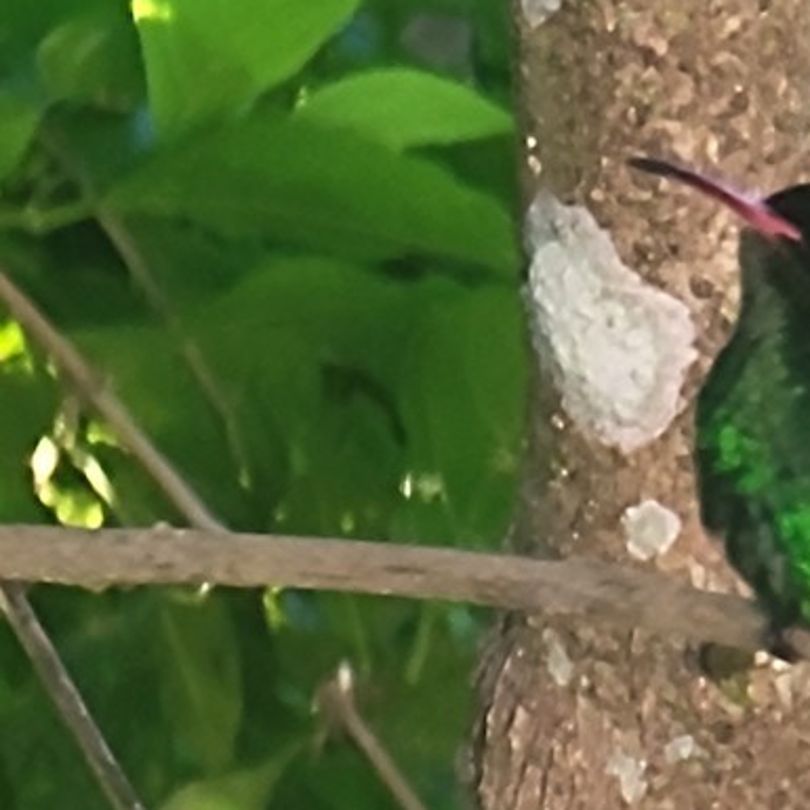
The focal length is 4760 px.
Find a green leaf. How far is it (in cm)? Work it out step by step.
Location: (322, 196)
Endpoints: (125, 175), (508, 226)
Size in pixels = √((508 - 125)² + (226 - 175)²) = 386 px
True size ≈ 5.1 cm
Depth = focal length · true size / size in pixels = 4760 · 5.1 / 386 = 62.9 cm
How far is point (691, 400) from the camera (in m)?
0.610
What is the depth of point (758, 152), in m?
0.606
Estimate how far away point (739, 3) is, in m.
0.600
